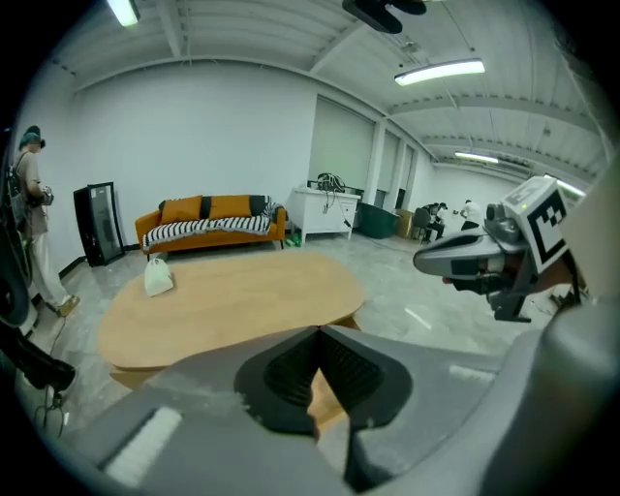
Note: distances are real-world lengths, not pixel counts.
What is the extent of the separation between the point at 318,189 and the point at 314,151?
0.755 metres

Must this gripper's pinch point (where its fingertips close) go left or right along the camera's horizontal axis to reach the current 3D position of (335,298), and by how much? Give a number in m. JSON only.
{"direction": "right", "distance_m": 0.065}

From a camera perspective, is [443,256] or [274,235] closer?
[443,256]

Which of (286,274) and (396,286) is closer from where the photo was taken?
(286,274)

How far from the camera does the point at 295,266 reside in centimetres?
64.7

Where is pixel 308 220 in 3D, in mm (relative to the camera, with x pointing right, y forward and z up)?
(-76, 2010, 448)

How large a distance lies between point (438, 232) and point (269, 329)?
393.0cm

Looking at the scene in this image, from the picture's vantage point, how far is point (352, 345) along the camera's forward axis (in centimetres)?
7.8

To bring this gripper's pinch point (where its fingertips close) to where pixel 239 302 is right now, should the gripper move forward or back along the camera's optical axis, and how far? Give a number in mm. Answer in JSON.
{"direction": "forward", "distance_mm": 298}

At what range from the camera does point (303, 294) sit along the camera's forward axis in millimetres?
480

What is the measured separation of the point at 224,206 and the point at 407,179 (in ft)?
14.354

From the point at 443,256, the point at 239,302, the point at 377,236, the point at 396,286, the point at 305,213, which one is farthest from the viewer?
the point at 377,236

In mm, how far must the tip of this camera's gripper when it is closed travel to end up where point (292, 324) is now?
299

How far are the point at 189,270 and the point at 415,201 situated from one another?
505.2cm

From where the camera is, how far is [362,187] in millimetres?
2883

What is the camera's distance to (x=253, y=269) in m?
0.586

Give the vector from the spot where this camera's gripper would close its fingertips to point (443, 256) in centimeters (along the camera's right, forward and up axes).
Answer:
(13.3, 1.9, 4.9)

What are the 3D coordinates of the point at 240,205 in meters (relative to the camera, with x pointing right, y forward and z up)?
(-0.942, 1.718, 0.600)

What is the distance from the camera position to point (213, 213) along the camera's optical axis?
1532mm

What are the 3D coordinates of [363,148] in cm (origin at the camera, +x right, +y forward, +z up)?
(99.6, 248.4, 208.2)

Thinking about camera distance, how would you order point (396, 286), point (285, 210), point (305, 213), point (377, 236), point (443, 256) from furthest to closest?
point (377, 236)
point (305, 213)
point (285, 210)
point (396, 286)
point (443, 256)

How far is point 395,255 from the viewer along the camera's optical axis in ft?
6.853

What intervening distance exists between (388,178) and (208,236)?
3788 mm

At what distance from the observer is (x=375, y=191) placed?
115.53 inches

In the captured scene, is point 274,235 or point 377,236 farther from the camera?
point 377,236

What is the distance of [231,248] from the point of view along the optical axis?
66.75 inches

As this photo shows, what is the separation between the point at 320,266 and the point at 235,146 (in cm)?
199.8
